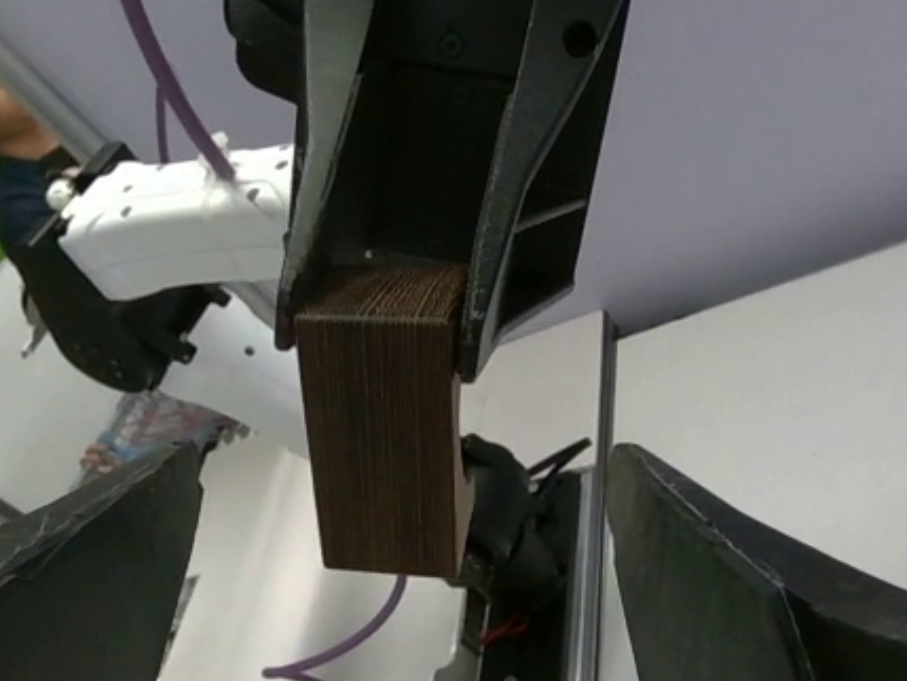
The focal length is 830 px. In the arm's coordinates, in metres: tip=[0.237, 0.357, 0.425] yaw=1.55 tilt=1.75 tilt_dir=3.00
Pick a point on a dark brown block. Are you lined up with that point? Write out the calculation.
Dark brown block: at (379, 326)
Where the gripper would land, going straight down: (452, 510)
Gap right in the image: about 0.007 m, ignoring height (the point only appears left of the landing spot because of the viewpoint)
Gap up in the image: about 0.014 m
Image right, in the arm's axes = (cos(yaw), sin(yaw)) = (cos(1.55), sin(1.55)) = (0.021, 1.000)
Image up, in the arm's axes = (-sin(yaw), cos(yaw)) = (-1.000, 0.021)
Move = gap right * image right + gap up * image up = 0.007 * (0.021, 1.000) + 0.014 * (-1.000, 0.021) = (-0.014, 0.007) m
New position = tip + move = (0.237, 0.357) + (-0.014, 0.007) = (0.223, 0.364) m
Length of the move = sqrt((-0.014)^2 + 0.007^2) = 0.016 m
Lined up (within 0.02 m)? 0.016 < 0.02, so yes
